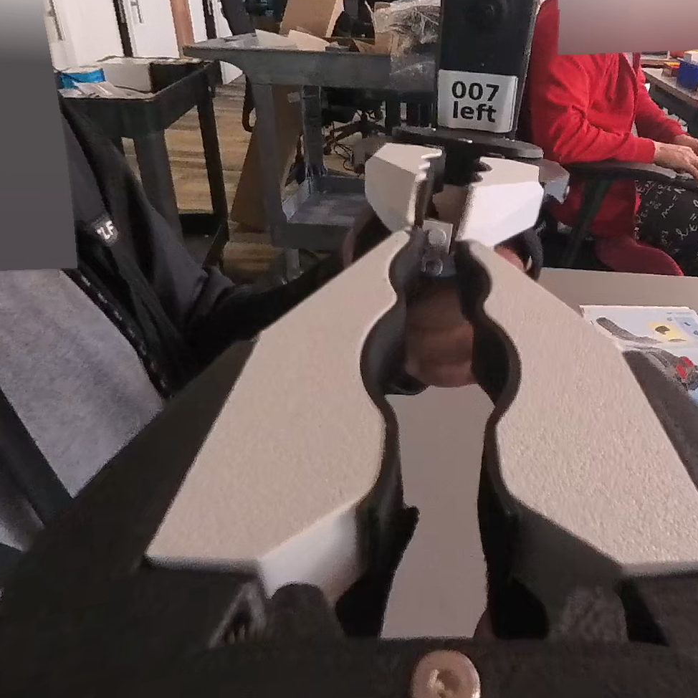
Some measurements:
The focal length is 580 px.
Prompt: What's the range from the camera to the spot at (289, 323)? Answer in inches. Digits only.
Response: 4

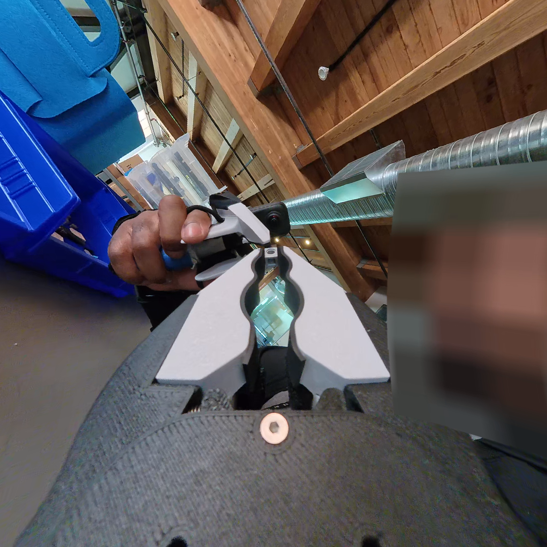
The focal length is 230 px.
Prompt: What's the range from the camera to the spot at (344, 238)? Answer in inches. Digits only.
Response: 177

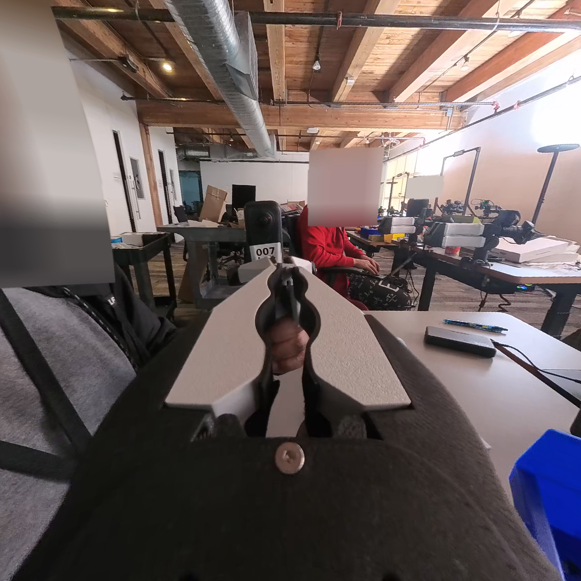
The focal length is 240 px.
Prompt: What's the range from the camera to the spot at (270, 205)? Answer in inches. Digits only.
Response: 12

